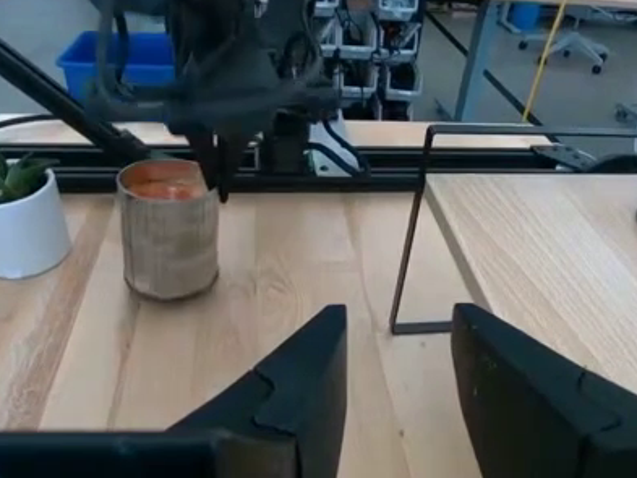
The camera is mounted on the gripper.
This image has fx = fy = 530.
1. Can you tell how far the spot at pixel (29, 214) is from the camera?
42.7 centimeters
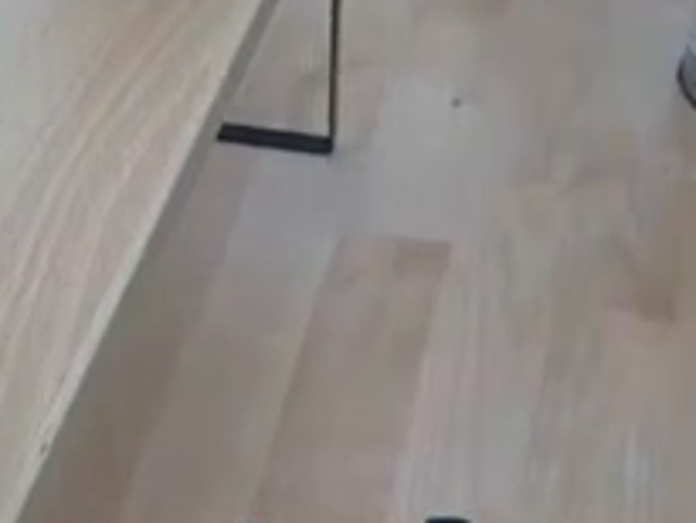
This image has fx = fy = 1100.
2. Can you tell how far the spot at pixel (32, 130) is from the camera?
30.6 centimeters
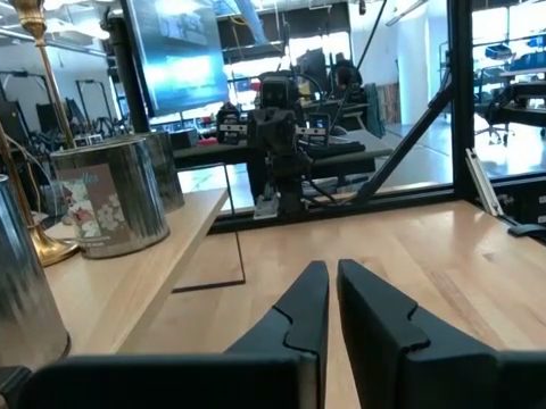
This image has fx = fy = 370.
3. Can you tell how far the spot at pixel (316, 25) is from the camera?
416.8 centimeters
